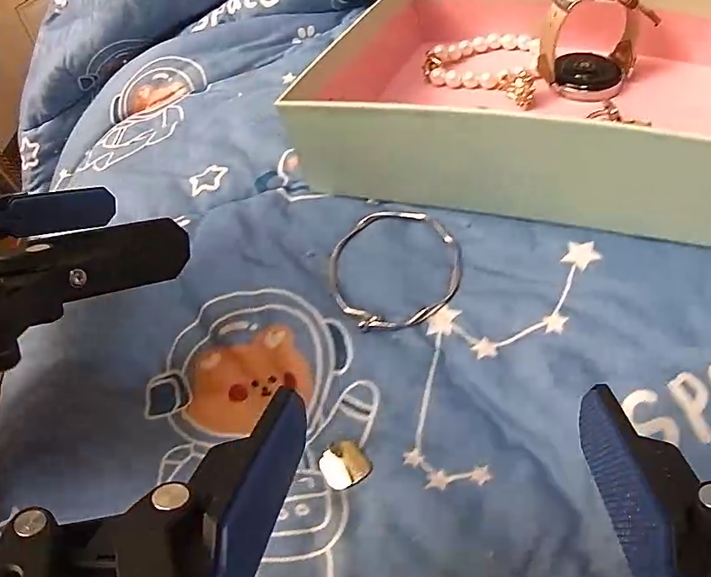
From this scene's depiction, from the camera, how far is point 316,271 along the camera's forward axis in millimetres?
203

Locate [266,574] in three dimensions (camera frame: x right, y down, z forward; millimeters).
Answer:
(-29, 82, 132)

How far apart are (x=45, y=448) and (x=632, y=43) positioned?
33.3cm

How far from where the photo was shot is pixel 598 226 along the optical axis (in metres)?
0.176

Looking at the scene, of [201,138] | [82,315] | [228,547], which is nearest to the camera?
[228,547]

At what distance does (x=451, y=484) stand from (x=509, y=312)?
62mm

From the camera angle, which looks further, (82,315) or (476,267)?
(82,315)

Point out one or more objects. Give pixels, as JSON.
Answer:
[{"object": "small gold ring", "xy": [346, 464]}]

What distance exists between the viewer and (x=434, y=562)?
0.126 metres

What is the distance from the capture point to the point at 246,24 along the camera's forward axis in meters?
0.339

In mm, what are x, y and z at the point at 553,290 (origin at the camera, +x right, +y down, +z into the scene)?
(67, 1, 167)

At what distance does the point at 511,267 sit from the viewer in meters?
0.179

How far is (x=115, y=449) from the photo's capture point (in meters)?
0.170

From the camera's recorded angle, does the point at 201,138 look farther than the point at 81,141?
No

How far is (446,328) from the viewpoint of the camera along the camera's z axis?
17.3cm

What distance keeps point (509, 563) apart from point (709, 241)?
131mm

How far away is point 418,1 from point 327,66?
0.107 meters

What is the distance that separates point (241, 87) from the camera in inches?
12.16
